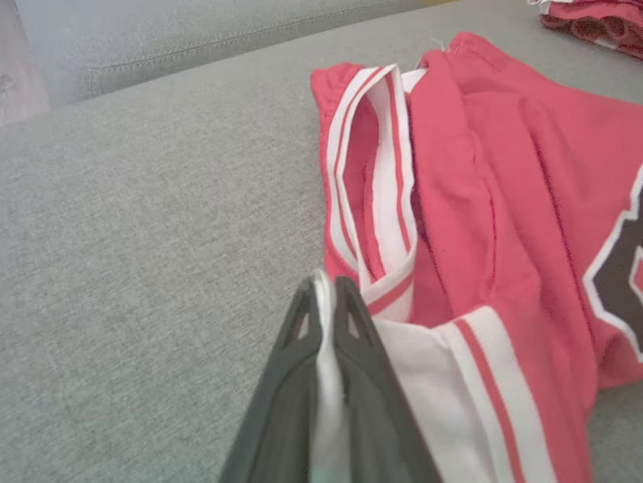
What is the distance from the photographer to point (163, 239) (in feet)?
0.572

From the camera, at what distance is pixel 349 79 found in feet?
0.636

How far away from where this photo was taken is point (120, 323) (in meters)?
0.147

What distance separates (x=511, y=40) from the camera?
1.121 feet

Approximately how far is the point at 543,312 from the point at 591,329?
1.6cm

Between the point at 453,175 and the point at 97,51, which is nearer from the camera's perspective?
the point at 453,175

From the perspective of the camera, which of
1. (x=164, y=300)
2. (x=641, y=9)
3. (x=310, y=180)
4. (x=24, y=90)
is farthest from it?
(x=24, y=90)

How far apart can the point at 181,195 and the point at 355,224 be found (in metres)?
0.094

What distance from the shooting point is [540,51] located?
32.3 centimetres

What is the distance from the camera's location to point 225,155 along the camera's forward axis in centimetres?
21.7

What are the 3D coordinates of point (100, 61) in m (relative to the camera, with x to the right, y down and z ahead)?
(-0.249, -0.204, 0.441)

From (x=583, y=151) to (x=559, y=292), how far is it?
0.208 ft

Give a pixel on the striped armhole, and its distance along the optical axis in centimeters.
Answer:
(374, 177), 15.9 centimeters

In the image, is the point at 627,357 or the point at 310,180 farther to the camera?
the point at 310,180

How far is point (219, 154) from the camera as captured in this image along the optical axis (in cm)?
21.8

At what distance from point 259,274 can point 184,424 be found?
63 millimetres

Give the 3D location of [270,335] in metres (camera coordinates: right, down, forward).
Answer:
(-0.019, 0.035, 0.142)

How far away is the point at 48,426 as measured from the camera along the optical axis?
122 millimetres
